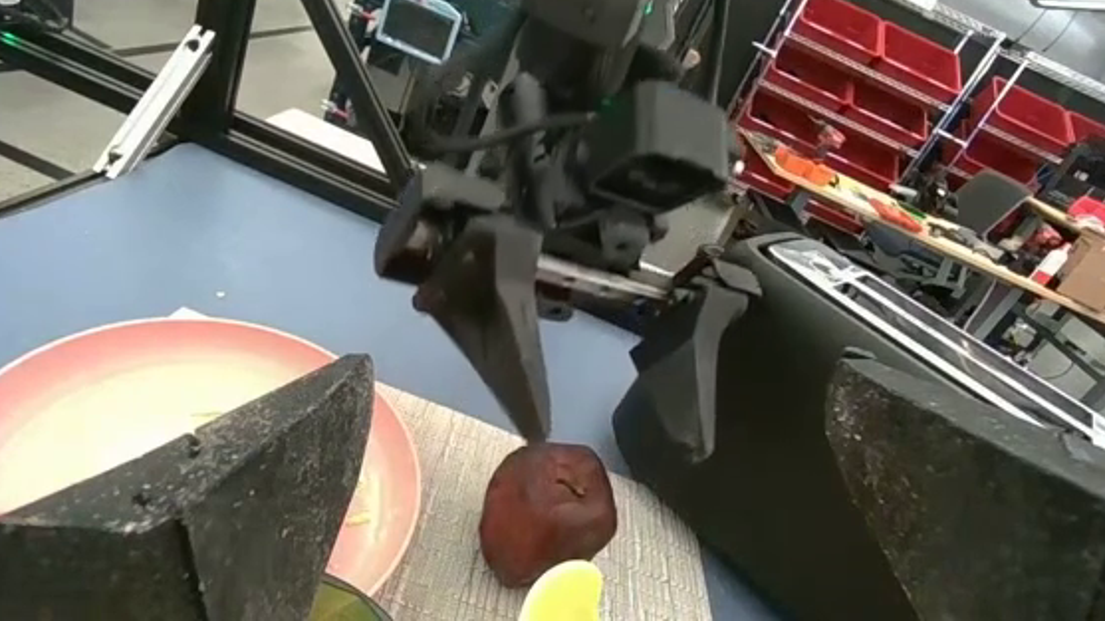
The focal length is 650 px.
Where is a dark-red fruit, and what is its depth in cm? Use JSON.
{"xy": [550, 508], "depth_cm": 29.2}
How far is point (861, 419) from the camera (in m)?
0.094
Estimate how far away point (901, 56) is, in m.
3.477
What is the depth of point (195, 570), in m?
0.061
